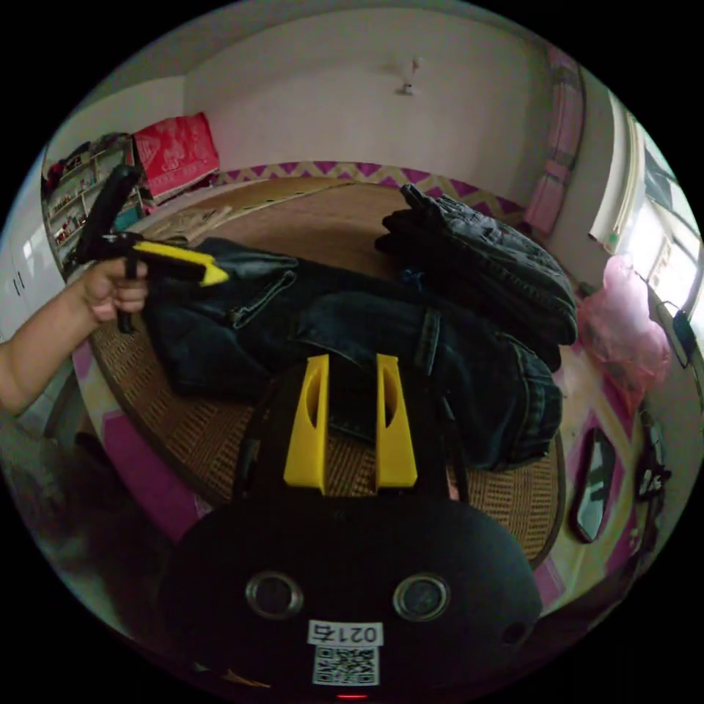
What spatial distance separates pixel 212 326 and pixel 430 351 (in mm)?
328

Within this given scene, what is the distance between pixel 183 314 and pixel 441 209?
0.53m

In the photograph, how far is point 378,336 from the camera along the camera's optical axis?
261mm

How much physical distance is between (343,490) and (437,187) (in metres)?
2.27

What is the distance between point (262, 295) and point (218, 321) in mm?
91

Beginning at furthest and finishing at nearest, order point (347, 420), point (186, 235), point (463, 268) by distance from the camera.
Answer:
1. point (186, 235)
2. point (463, 268)
3. point (347, 420)

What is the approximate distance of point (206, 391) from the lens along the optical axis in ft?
0.79

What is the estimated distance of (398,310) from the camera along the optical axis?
0.946 ft

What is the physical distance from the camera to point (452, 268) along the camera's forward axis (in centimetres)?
33.0

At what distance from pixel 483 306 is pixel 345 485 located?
34.0 centimetres

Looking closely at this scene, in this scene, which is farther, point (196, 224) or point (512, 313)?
point (196, 224)

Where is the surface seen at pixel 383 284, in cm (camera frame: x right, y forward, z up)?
(6.3, 36.4, 13.2)

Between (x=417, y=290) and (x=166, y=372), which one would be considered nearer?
(x=166, y=372)

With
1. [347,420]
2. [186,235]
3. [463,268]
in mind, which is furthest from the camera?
[186,235]

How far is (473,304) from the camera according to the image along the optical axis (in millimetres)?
320

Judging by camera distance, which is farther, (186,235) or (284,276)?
(186,235)

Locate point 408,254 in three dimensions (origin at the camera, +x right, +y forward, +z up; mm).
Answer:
(124, 396, 212)

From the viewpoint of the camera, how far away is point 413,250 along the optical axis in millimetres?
377

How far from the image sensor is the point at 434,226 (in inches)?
13.20

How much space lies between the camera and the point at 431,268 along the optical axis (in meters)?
0.36

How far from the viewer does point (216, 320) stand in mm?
310

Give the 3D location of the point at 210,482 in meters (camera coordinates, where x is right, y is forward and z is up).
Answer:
(-0.156, 0.180, -0.142)

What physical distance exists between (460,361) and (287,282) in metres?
0.33
